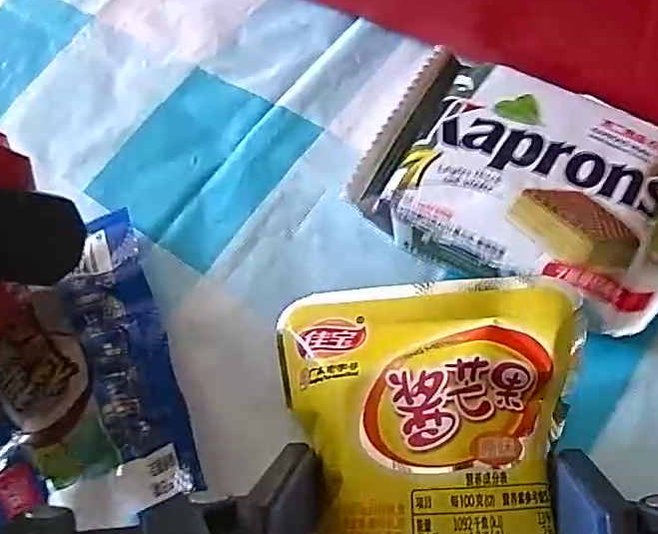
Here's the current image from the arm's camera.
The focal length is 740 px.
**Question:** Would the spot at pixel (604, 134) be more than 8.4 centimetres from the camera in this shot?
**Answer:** Yes.

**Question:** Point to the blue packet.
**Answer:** (115, 357)

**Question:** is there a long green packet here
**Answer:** No.

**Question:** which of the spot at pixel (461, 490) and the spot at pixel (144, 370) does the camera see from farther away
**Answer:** The spot at pixel (144, 370).

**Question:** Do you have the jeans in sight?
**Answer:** No.

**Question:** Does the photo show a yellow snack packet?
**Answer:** Yes.

